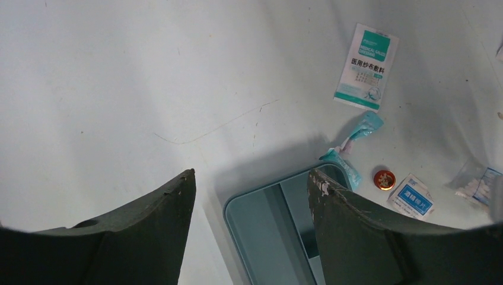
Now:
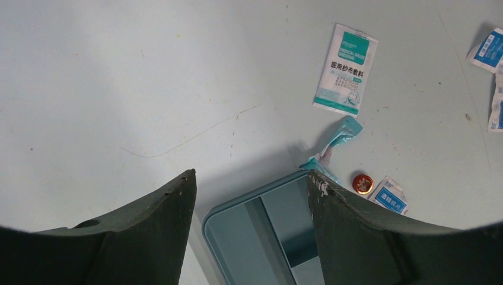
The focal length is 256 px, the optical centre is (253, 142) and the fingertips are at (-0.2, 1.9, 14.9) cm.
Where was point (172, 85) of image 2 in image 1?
[202, 79]
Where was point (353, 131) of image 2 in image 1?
[373, 125]
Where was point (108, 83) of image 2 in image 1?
[147, 77]
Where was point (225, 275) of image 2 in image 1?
[245, 264]
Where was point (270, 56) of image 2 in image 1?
[292, 53]
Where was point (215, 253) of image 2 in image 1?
[236, 239]
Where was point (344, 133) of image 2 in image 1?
[365, 127]
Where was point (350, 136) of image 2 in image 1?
[371, 130]
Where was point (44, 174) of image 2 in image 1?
[89, 155]
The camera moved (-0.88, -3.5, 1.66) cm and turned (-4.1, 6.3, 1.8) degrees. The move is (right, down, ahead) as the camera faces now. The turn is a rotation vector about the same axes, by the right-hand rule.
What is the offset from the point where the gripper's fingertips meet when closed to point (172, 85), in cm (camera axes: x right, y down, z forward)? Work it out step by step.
Same point in image 1: (202, 79)
Lens distortion: small
Without the rotation = (202, 79) rotated by (4.1, -6.3, -1.8) degrees = (168, 59)
Parallax in y = 59 - 85 = -26 px
Pixels from centre = 59 - 142 = -83 px
Depth = (focal length × move down - pixels from centre × move ahead) / parallax = (256 × (-3.5) - (-83) × 1.66) / (-26) = (-896 - (-137.78)) / (-26) = -758.22 / (-26) = 29.2 cm
Right of the camera = (x - centre x) × depth / focal length = (172 - 253) × 29.2 / 256 = -9.2 cm
Down from the camera = (y - centre y) × depth / focal length = (85 - 142) × 29.2 / 256 = -6.5 cm
Offset = (right, down, depth) - fingertips = (-9.2, -6.5, 29.2) - (-0.2, 1.9, 14.9) = (-9.0, -8.4, 14.3) cm
If I closed now, would that point be between the fingertips? no
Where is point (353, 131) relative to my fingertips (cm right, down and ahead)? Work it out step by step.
Same point in image 1: (373, 125)
Lens distortion: small
Without the rotation = (373, 125) rotated by (4.1, -6.3, -1.8) degrees = (340, 104)
Parallax in y = 104 - 131 = -27 px
Pixels from centre = 104 - 142 = -38 px
Depth = (focal length × move down - pixels from centre × move ahead) / parallax = (256 × (-3.5) - (-38) × 1.66) / (-27) = (-896 - (-63.08)) / (-27) = -832.92 / (-27) = 30.8 cm
Right of the camera = (x - centre x) × depth / focal length = (353 - 253) × 30.8 / 256 = 12.0 cm
Down from the camera = (y - centre y) × depth / focal length = (131 - 142) × 30.8 / 256 = -1.3 cm
Offset = (right, down, depth) - fingertips = (12.0, -1.3, 30.8) - (-0.2, 1.9, 14.9) = (12.2, -3.2, 15.9) cm
If I closed now, would that point be between the fingertips? no
